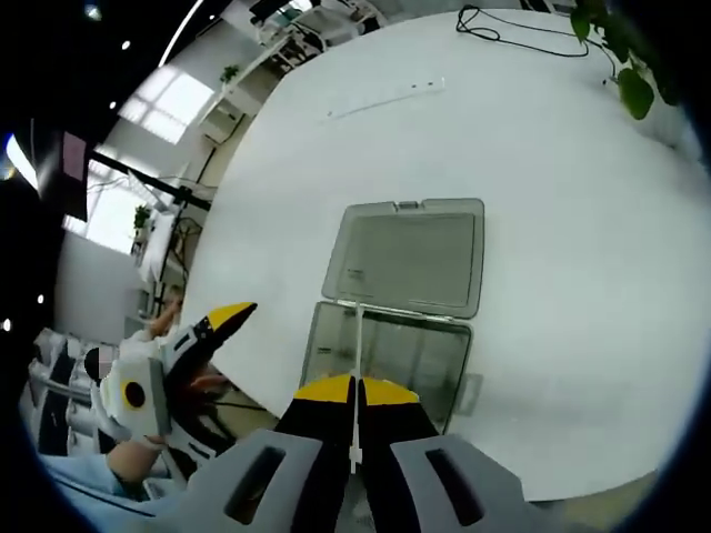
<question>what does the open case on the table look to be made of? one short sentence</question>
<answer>It looks like translucent grey plastic.</answer>
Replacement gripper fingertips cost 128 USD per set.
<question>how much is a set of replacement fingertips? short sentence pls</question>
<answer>A set costs 128 USD.</answer>
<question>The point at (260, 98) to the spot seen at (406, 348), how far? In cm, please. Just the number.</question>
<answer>392.3</answer>
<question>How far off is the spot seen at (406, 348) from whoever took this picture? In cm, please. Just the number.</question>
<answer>23.1</answer>
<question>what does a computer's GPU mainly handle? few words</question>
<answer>Graphics and parallel computation</answer>
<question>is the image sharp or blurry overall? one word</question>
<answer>Blurry</answer>
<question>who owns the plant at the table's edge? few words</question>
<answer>Can't tell from the photo</answer>
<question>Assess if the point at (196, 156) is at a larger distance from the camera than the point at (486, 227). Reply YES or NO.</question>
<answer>YES</answer>
